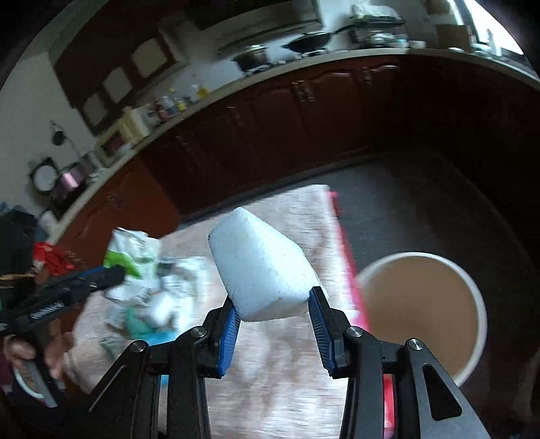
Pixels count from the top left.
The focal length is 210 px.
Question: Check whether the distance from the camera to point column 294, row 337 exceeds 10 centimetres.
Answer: yes

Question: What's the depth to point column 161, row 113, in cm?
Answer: approximately 124.1 centimetres

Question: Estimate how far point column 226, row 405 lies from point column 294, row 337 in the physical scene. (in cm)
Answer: approximately 11.4 centimetres

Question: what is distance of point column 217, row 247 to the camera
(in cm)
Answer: approximately 10.8 centimetres

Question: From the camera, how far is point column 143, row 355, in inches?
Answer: approximately 2.4 inches

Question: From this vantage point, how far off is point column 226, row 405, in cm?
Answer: approximately 17.2 centimetres

